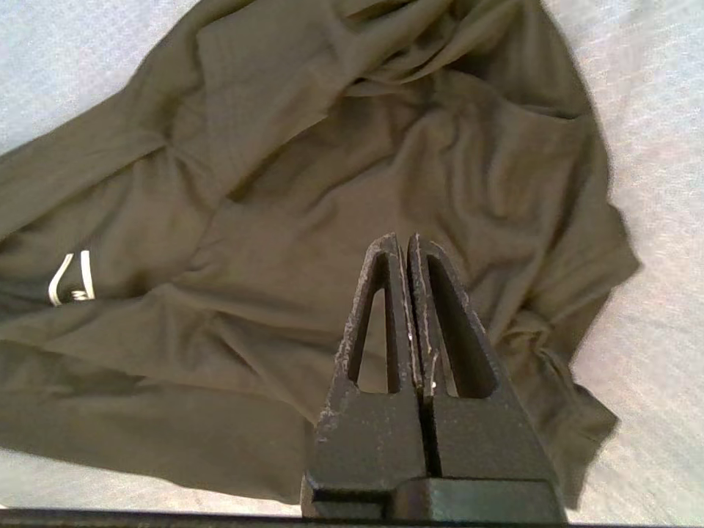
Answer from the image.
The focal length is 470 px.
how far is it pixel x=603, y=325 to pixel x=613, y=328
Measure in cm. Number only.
0.5
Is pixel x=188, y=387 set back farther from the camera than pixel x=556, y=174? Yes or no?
Yes.
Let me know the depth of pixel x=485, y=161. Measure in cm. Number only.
25.5
